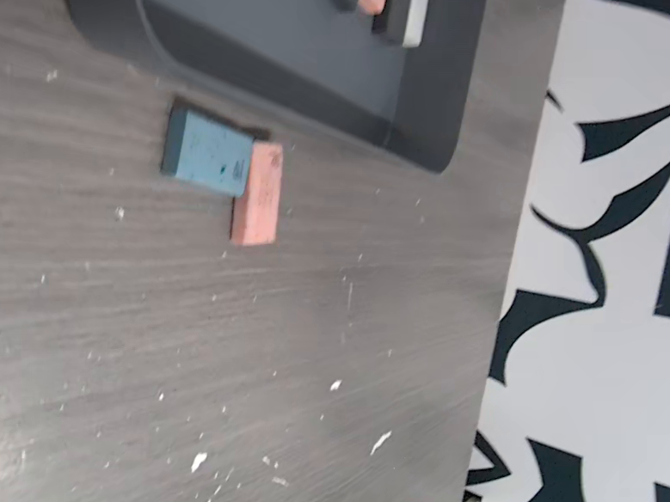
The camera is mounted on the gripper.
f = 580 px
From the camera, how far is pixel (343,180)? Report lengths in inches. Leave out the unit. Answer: 14.3
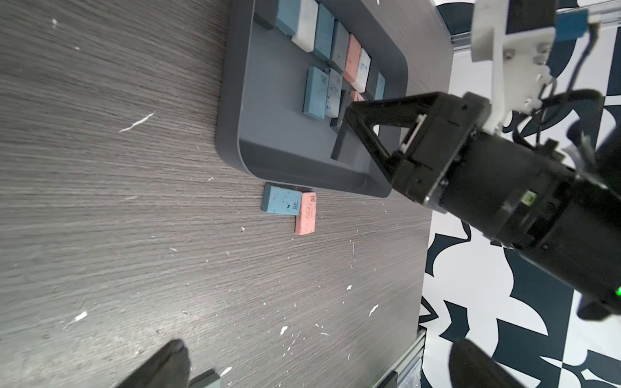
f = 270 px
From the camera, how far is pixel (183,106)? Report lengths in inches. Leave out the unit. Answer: 7.9
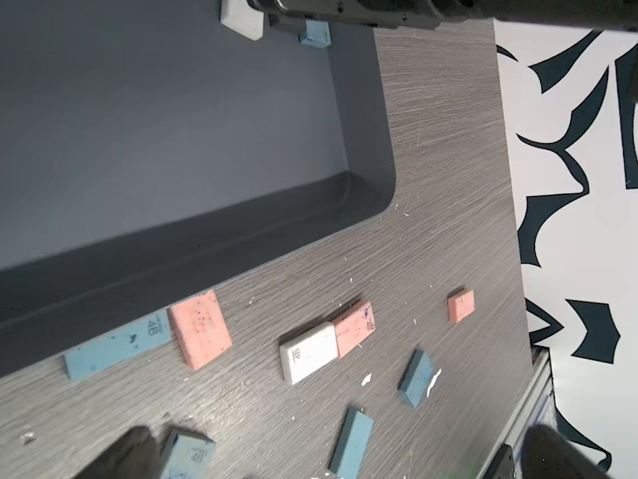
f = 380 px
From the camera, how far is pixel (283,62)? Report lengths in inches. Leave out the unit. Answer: 10.3
